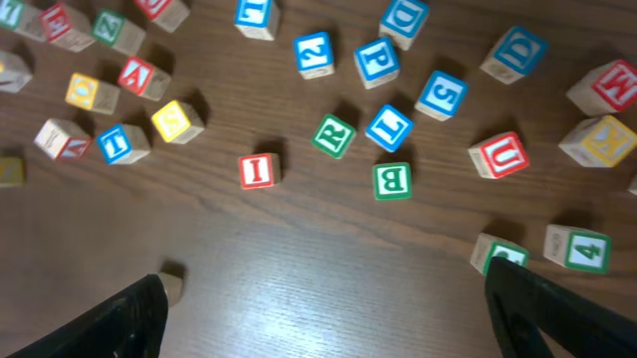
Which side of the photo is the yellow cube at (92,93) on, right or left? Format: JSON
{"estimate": "left"}
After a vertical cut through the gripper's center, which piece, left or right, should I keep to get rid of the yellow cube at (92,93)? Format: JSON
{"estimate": "right"}
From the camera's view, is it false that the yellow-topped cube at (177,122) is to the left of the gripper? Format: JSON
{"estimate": "no"}
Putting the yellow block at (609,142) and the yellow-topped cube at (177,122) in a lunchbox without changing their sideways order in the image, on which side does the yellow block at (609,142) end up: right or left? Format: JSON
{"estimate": "right"}
